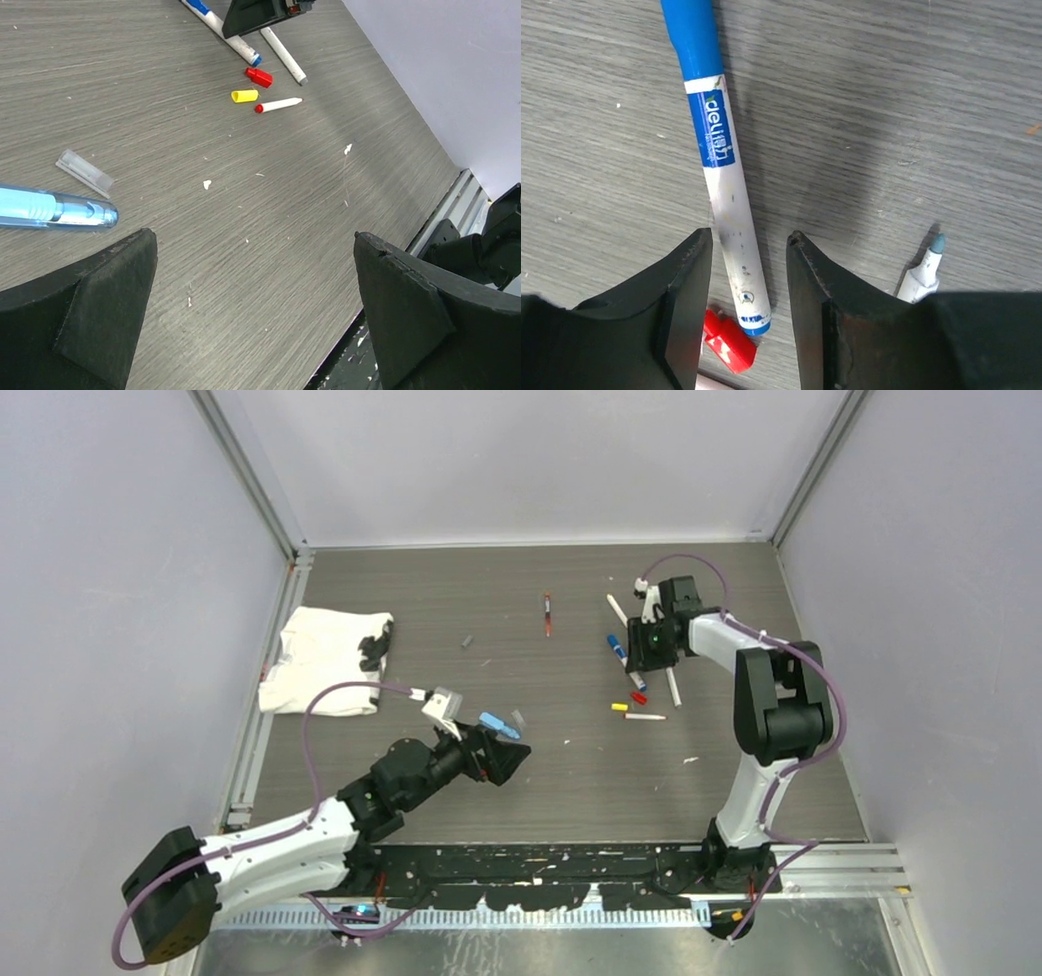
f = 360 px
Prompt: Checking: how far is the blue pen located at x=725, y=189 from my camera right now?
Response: 137 mm

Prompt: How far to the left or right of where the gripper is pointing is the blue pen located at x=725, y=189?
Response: left: 7 mm

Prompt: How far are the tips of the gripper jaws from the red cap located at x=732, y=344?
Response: 59 mm

